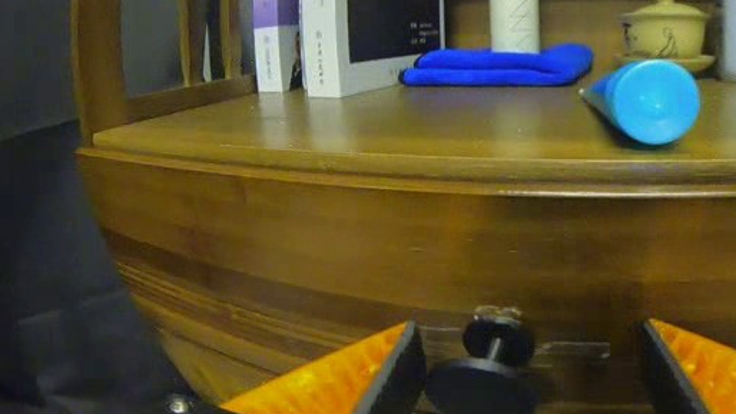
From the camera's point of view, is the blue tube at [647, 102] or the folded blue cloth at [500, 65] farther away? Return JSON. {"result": "folded blue cloth"}
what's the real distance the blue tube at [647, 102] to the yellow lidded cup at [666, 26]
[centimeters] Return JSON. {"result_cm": 21.9}
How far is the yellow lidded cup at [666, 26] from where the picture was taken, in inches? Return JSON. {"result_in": 10.8}
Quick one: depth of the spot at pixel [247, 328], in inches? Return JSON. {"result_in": 9.2}
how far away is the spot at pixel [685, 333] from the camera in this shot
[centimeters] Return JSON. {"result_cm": 11.8}
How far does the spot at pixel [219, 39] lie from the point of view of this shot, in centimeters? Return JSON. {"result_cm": 37.4}
